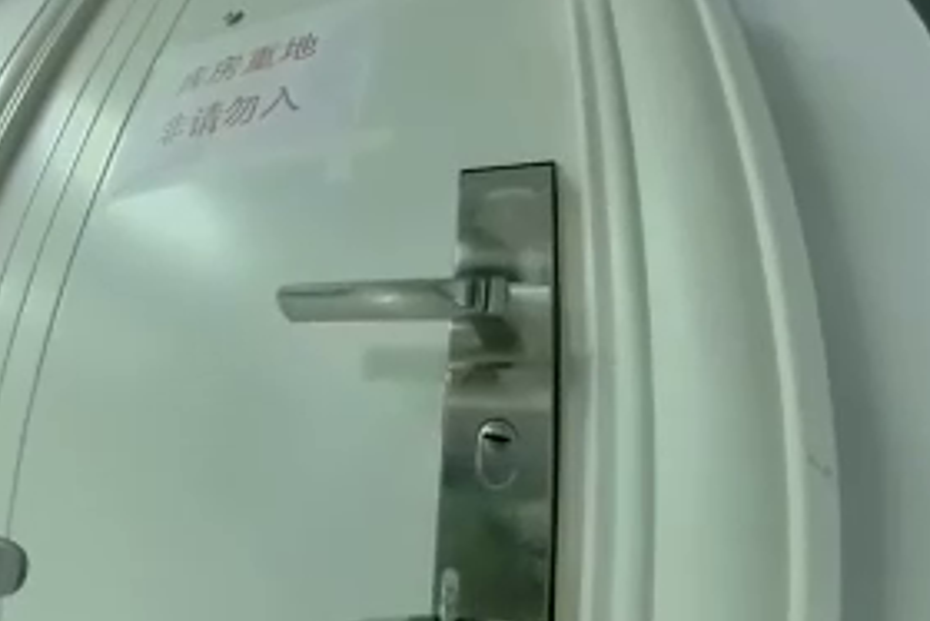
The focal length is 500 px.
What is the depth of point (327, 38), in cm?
45.8
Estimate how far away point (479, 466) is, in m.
0.282
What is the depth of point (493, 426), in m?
0.287
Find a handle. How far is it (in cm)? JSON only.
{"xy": [406, 297], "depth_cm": 26.4}
